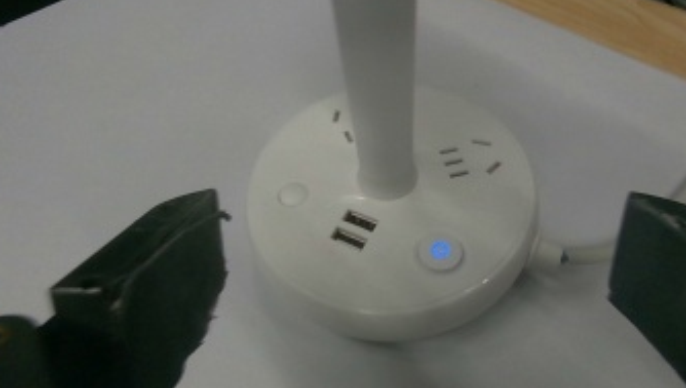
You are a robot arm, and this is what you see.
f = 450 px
[request] Which is farther from the spot the photo was taken from, the point at 101,230 or the small blank round button?
[reply] point at 101,230
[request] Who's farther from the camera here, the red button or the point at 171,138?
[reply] Red button not visible
[request] Which is closer to the camera if you compare the point at 428,294 and the point at 317,35?
[reply] point at 428,294
